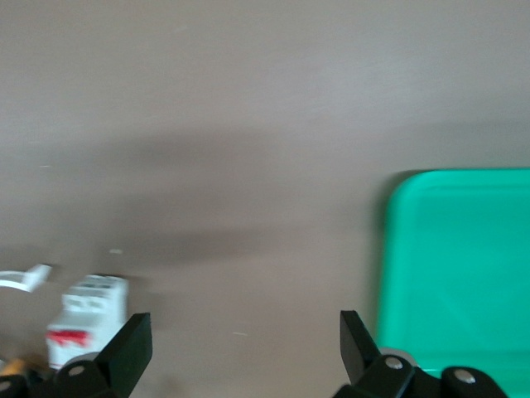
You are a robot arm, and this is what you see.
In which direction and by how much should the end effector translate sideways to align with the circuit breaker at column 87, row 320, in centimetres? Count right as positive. -14.8
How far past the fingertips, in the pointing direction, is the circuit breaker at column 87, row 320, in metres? 0.115
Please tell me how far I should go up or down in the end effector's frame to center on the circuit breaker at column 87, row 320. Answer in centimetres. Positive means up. -6.1
